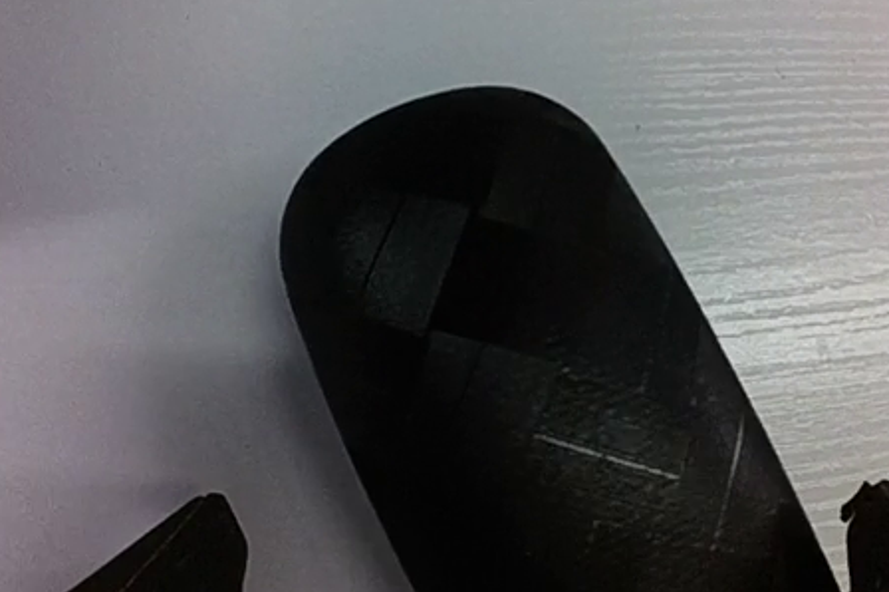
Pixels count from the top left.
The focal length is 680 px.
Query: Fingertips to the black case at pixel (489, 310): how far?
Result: 37 millimeters.
